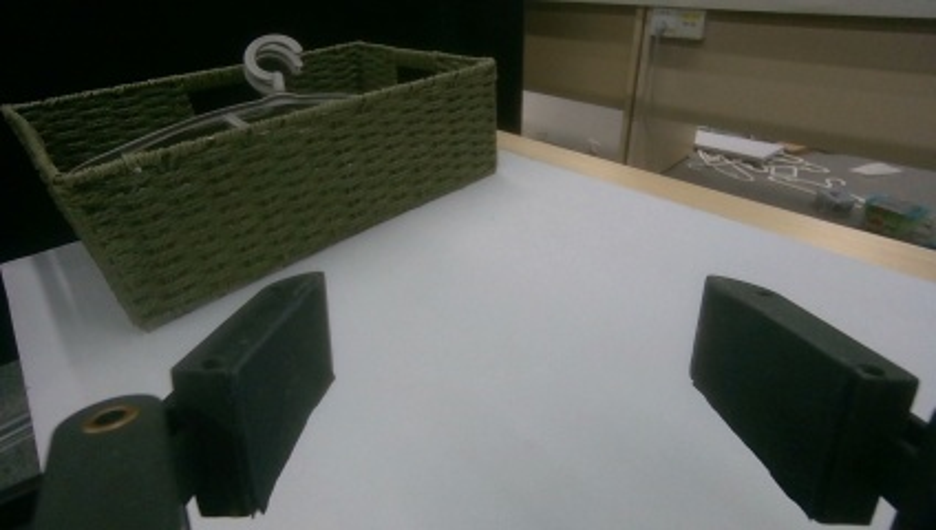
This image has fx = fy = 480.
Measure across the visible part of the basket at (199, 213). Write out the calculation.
Physical size ≈ 37.4 cm
Opposite edges: (70, 219), (495, 140)
Apparent size = √((495 - 70)² + (219 - 140)²) = 432 px
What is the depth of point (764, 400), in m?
0.080
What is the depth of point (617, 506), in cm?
22.2
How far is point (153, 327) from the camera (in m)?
0.346
